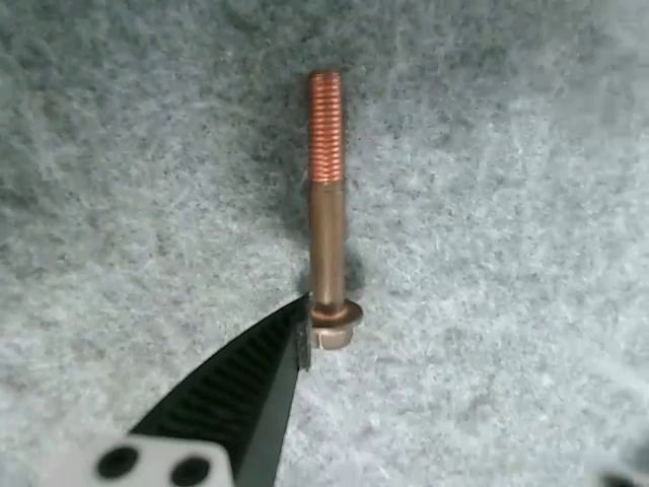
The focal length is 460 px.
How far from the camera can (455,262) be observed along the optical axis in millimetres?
142

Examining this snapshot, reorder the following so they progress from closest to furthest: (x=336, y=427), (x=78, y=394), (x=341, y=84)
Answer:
1. (x=341, y=84)
2. (x=78, y=394)
3. (x=336, y=427)

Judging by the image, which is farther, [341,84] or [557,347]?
[557,347]

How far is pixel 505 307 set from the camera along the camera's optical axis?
0.494 ft

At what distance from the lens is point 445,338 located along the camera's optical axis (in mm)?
151

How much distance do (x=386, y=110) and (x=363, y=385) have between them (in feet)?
0.287

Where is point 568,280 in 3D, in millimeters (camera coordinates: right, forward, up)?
(80, 151, -12)

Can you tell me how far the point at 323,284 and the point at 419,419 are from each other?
7.0cm

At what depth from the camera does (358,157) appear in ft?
0.410

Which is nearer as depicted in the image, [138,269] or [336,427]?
[138,269]

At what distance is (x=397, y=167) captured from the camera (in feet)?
0.419

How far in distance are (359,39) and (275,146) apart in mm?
34

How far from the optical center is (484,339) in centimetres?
15.4

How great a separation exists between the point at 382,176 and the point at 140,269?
72mm

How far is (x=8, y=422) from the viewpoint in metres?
0.135

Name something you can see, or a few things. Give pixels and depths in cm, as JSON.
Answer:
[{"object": "bolt", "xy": [327, 203], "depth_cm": 12.0}, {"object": "grey mat", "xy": [507, 152], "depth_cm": 13.2}]

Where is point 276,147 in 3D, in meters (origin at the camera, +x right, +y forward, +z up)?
(-0.013, 0.120, 0.025)

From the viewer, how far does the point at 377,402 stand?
155 millimetres
